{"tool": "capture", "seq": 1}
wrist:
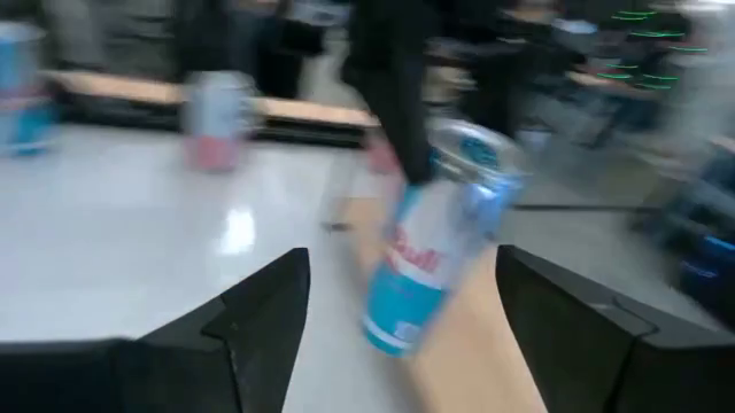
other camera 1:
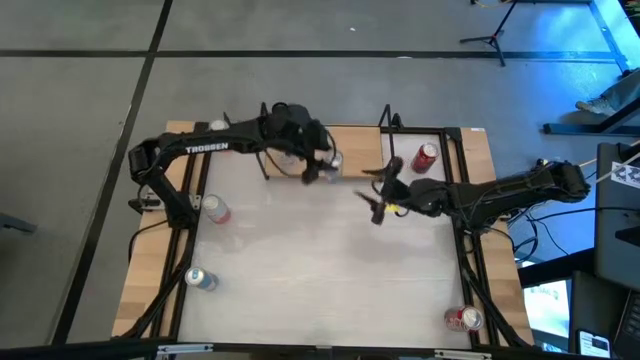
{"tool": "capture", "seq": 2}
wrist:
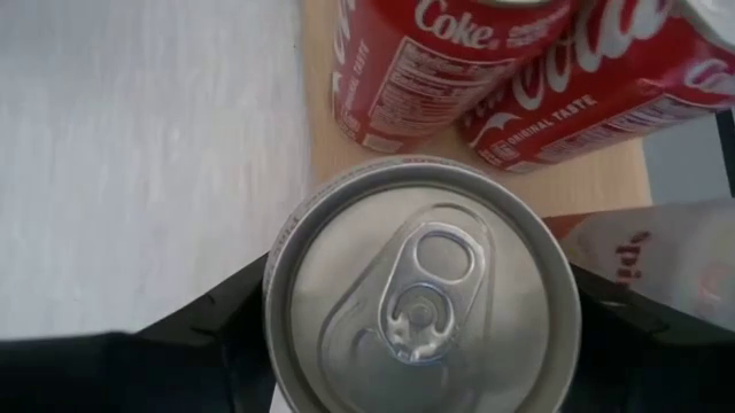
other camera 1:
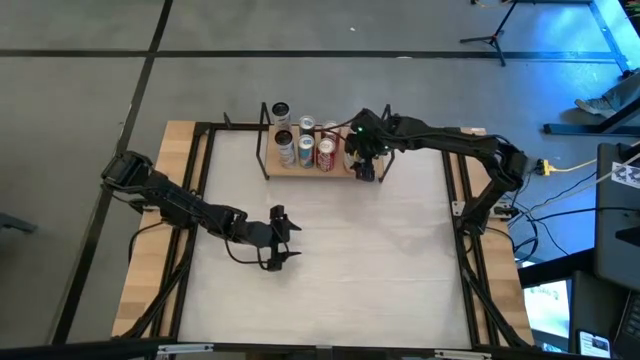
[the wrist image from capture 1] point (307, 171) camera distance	57.1 cm.
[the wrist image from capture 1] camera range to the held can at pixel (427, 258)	18.1 cm.
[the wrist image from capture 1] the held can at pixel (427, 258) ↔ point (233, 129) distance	39.0 cm.
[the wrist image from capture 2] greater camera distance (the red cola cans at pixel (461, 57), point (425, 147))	Point (425, 147).
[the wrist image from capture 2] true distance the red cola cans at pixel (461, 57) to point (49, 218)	23.8 cm.
